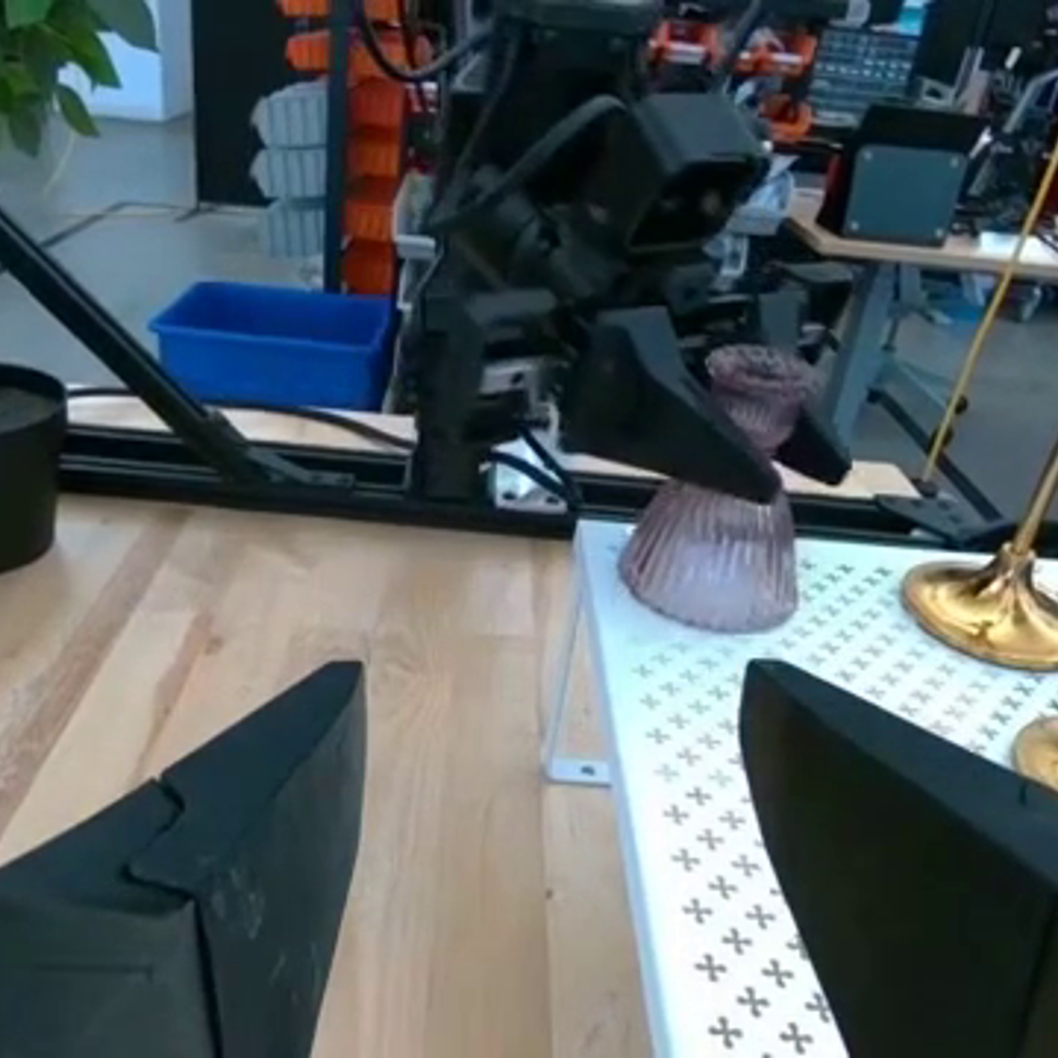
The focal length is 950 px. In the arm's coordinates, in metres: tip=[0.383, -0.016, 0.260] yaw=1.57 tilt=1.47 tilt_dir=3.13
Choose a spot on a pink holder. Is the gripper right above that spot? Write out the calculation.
Pink holder: at (715, 530)
Going straight down, the gripper lands: below the image
Offset right in the image ≈ 0.088 m
Offset up in the image ≈ 0.215 m
Image right, in the arm's axes = (cos(yaw), sin(yaw)) = (cos(1.57), sin(1.57)) = (0.001, 1.000)
Image up, in the arm's axes = (-sin(yaw), cos(yaw)) = (-1.000, 0.001)
Move = offset right × image right + offset up × image up = 0.088 × (0.001, 1.000) + 0.215 × (-1.000, 0.001) = (-0.215, 0.088) m
New position = tip + move = (0.383, -0.016) + (-0.215, 0.088) = (0.168, 0.072) m
Length of the move = √((-0.215)² + 0.088²) = 0.232 m
Lined up (within 0.02 m)? 0.232 ≥ 0.02, so no
